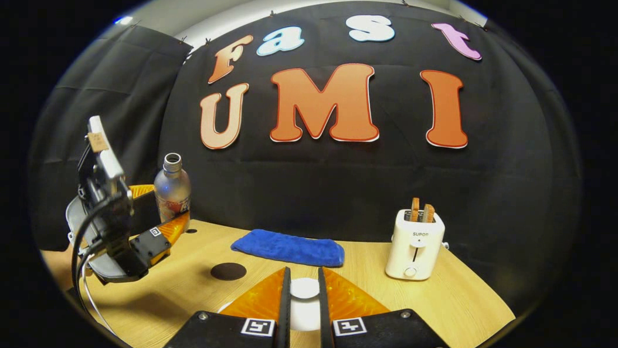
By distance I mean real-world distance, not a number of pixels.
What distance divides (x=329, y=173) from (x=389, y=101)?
328 millimetres

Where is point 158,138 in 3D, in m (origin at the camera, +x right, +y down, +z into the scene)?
(-0.937, -0.275, 0.877)

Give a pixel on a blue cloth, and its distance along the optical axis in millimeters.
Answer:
[288, 247], 531 millimeters

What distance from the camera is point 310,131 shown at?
609 millimetres

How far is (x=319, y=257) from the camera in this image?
46.6 centimetres

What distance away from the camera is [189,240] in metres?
0.564

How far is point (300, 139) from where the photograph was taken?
2.048 feet

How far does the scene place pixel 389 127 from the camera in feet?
1.687

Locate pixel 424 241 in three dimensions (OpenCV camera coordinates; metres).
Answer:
(0.244, 0.153, 0.312)

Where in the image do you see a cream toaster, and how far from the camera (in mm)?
(415, 244), 317 mm

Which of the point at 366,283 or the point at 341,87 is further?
the point at 341,87

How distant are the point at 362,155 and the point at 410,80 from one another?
1.115 feet

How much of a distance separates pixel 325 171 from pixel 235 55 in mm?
858

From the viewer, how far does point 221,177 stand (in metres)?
0.741

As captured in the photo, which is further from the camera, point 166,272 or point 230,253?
point 230,253

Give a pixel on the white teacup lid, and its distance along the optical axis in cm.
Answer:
(305, 289), 10.9 cm

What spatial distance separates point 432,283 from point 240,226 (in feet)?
2.390

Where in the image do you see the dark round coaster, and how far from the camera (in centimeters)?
(228, 271), 39.4 centimeters

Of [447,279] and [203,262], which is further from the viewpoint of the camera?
[203,262]

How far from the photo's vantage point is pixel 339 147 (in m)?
0.580

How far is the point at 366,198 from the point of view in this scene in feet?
1.867

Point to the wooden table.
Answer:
[452,306]
